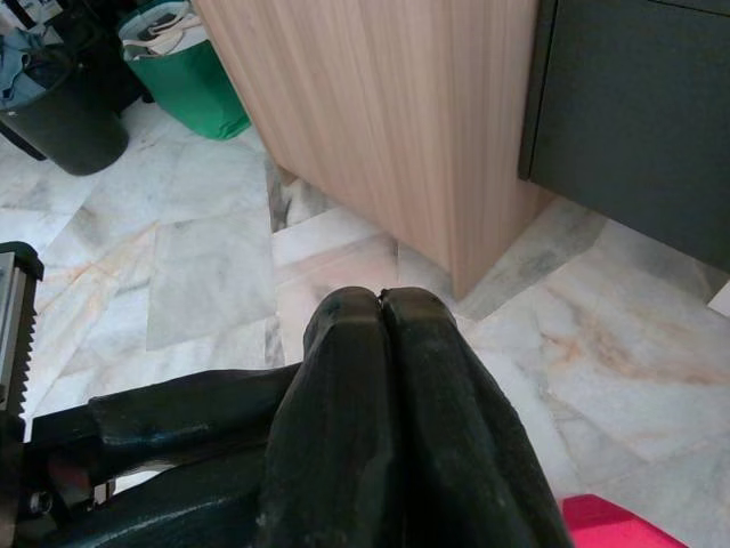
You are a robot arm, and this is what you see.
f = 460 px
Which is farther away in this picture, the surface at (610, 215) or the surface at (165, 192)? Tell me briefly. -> I think the surface at (165, 192).
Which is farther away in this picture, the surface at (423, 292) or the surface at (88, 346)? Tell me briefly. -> I think the surface at (88, 346).
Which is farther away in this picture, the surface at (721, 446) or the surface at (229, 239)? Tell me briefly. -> I think the surface at (229, 239).
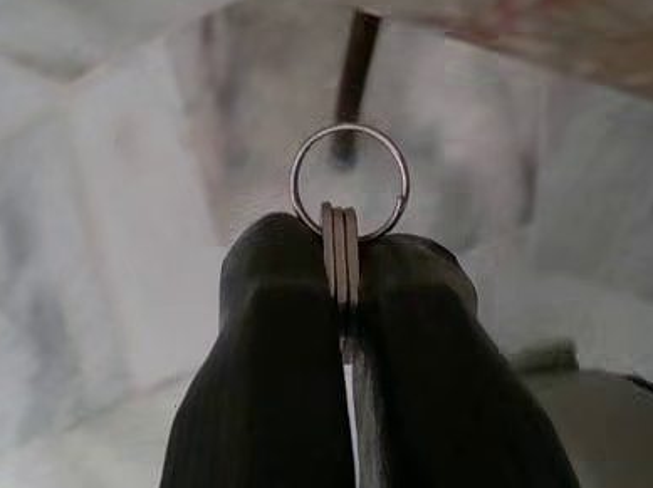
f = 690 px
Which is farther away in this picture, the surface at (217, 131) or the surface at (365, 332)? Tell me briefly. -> I think the surface at (217, 131).
